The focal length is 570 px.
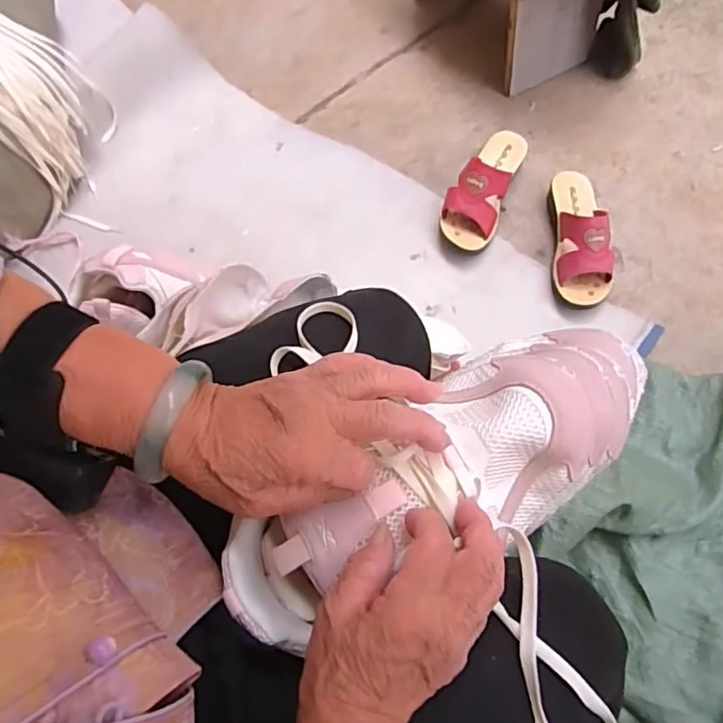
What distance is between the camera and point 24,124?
33.17 inches

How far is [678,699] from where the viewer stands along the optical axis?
591 mm

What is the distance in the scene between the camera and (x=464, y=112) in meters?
1.006

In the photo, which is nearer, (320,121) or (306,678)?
(306,678)

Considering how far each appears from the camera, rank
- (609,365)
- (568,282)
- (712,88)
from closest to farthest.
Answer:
1. (609,365)
2. (568,282)
3. (712,88)

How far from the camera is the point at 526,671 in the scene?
0.295 metres

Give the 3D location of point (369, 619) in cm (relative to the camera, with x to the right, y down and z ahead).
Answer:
(0.4, 11.8, 24.7)

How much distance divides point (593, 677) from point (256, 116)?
3.198 feet

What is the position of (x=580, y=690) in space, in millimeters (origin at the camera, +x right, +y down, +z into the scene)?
(121, 182, 293)

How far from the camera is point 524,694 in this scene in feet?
0.984

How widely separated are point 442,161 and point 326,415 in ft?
2.587

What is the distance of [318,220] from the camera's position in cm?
92.7

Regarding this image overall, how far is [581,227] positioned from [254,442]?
691 millimetres

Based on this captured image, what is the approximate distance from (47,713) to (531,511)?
27.1cm

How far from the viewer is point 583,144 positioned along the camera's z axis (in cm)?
96.9

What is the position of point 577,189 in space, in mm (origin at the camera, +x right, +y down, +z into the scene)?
(331, -256, 897)

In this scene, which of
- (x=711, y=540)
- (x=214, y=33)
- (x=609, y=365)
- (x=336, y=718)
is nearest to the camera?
(x=336, y=718)

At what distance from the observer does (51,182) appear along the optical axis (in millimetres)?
907

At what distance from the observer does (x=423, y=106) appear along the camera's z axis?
102.0 cm

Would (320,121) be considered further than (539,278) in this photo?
Yes

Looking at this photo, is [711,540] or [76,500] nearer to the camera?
[76,500]

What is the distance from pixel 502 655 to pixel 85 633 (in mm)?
217

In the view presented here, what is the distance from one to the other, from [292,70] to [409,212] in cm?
36.7
